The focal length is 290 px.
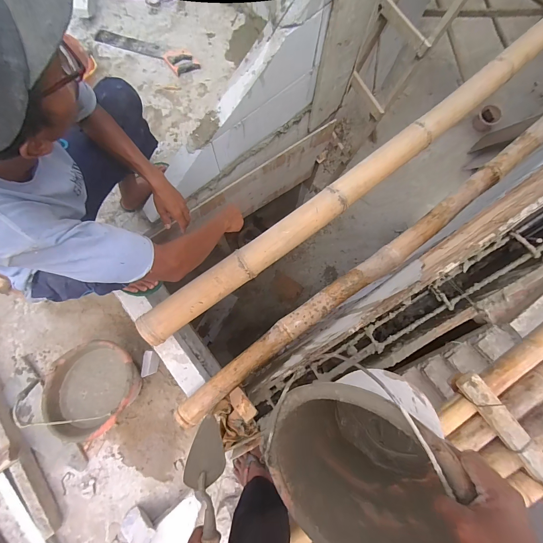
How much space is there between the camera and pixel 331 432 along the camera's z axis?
0.560 meters

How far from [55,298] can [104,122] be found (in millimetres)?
462

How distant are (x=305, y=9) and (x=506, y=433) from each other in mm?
1265

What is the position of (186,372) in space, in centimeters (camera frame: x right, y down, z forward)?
(-27.3, 32.2, 90.0)

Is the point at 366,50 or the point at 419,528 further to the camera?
the point at 366,50

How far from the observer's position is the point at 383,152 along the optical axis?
0.964m

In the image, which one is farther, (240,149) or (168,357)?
(240,149)

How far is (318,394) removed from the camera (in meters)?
0.398

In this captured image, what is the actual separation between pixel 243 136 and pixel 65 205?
71.6 centimetres

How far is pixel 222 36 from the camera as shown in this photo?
1320 millimetres

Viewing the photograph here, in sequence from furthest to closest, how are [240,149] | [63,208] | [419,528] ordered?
[240,149]
[63,208]
[419,528]

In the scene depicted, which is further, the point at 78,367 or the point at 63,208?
the point at 78,367

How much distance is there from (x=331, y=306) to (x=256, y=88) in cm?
72.1

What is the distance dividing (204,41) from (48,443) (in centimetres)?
173.7

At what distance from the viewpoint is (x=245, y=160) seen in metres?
1.233

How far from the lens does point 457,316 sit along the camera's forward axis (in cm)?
58.0

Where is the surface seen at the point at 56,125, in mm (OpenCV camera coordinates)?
(-293, -198, 391)

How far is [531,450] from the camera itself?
2.507ft

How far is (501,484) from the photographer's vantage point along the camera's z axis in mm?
297

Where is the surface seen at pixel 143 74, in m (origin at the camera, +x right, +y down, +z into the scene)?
(-0.564, -0.859, 1.279)

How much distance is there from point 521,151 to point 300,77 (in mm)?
757

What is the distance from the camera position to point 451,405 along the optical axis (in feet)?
2.803

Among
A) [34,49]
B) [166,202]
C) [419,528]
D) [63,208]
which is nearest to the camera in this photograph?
[34,49]
